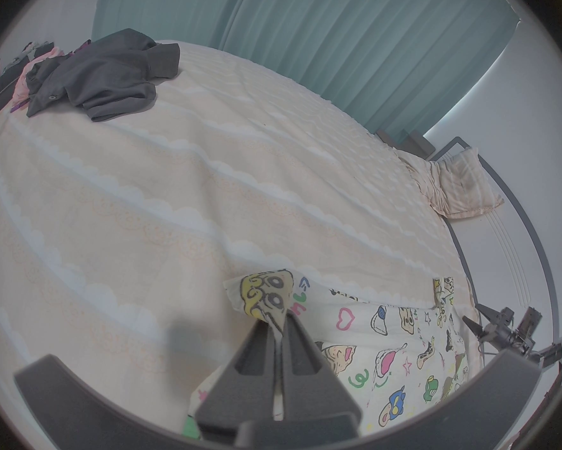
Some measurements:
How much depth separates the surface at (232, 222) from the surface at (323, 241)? 3.6 cm
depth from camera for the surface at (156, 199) 11.1 cm
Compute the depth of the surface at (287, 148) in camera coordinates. 23.5 cm
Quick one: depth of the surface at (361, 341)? 11.4 cm
